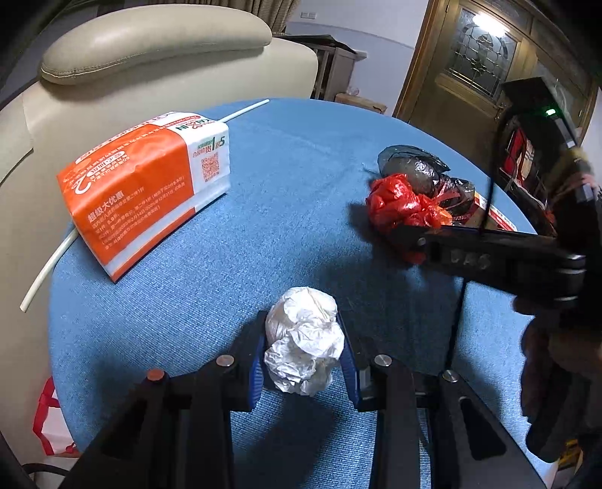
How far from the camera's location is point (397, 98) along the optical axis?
1.83 metres

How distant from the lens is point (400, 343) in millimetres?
141

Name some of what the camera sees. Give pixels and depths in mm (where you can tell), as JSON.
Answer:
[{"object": "red bag", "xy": [395, 203], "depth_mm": 171}, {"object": "wooden door", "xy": [467, 75]}, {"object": "cream leather armchair", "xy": [124, 68]}, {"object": "orange-and-white packet", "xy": [147, 184], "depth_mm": 120}, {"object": "crumpled white paper ball", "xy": [303, 339], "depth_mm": 83}, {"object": "blue table", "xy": [286, 211], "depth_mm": 204}]

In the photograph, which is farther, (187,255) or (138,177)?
(187,255)

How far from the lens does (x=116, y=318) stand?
0.12m

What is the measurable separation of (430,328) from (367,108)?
2.13 meters

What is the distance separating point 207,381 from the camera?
6.3cm

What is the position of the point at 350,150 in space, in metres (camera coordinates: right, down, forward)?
(0.077, -0.162, 0.316)

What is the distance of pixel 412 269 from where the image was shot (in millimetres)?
186

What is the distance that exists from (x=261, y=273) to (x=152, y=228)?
8.7 cm

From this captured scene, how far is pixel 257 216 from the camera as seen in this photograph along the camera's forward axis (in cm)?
19.3

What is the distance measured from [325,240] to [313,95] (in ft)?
6.54

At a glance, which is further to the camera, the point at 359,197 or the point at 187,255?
the point at 359,197

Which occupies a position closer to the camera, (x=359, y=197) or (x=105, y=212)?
(x=105, y=212)

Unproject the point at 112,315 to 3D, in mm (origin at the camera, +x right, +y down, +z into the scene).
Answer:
(-128, 39, 117)

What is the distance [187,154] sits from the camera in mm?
136

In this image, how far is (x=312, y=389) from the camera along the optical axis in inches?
3.66
